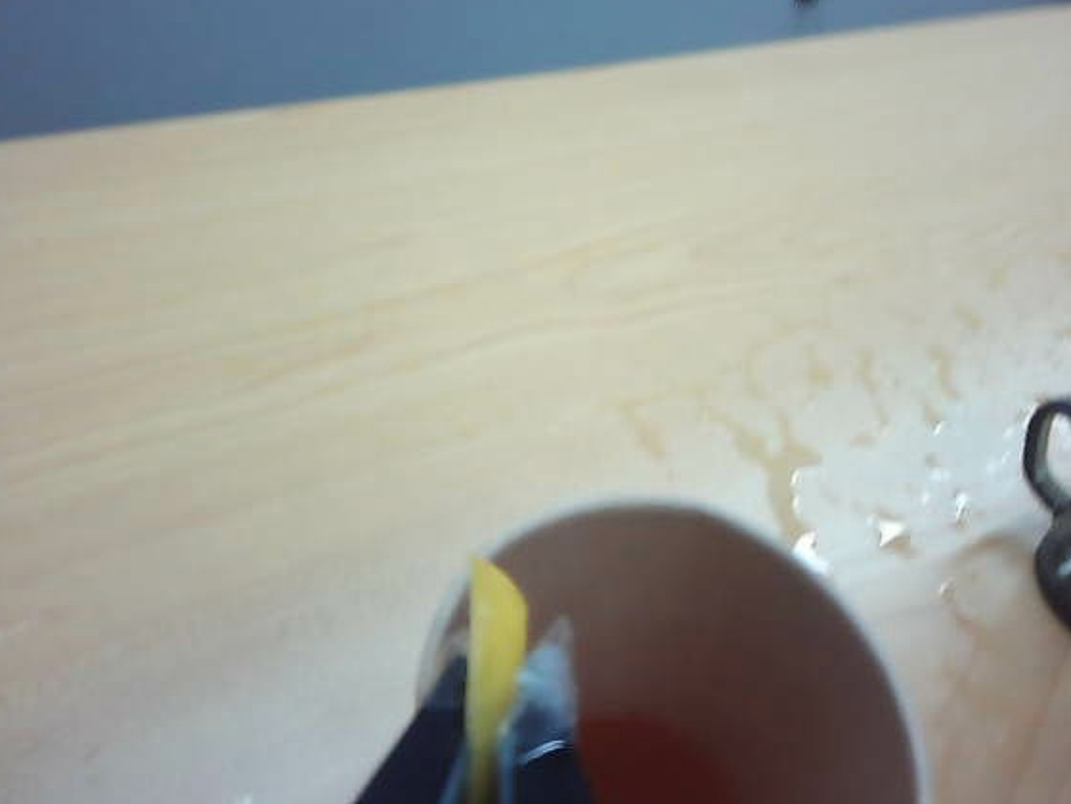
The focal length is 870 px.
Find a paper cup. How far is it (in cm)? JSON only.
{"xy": [708, 636], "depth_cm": 16.3}
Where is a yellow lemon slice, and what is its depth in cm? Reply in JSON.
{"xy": [496, 602], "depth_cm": 10.2}
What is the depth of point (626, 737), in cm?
18.3
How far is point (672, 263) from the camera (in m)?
0.387
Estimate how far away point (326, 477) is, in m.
0.273
